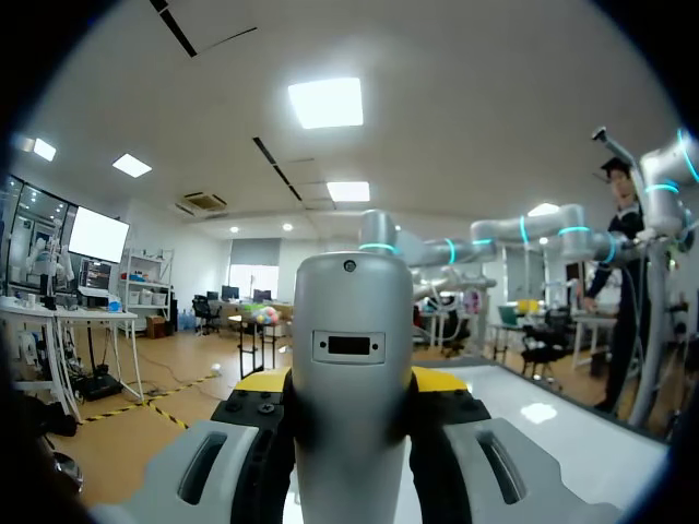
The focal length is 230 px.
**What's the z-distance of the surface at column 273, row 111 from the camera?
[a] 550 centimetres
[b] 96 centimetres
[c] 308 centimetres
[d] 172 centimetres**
[d]

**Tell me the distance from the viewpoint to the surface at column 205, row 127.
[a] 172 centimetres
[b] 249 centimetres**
[a]

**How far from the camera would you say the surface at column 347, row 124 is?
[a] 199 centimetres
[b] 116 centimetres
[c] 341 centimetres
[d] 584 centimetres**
[a]

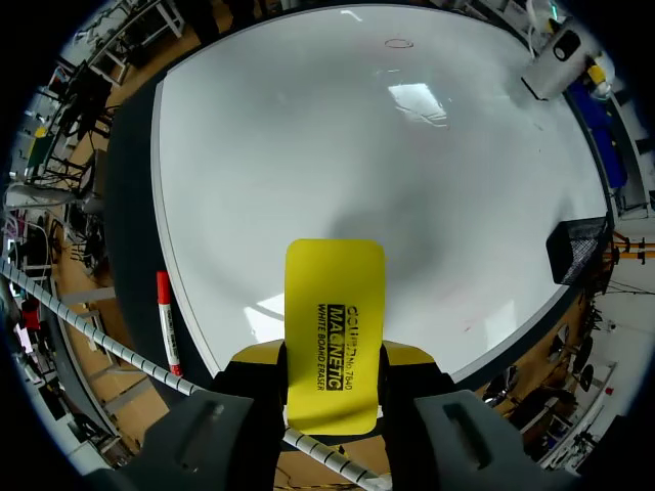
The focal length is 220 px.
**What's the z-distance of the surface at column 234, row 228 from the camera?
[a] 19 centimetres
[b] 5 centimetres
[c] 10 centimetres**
[a]

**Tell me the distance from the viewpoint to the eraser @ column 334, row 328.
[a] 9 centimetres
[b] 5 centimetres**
[a]

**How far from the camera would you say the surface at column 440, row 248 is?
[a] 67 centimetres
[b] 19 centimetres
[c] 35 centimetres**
[b]

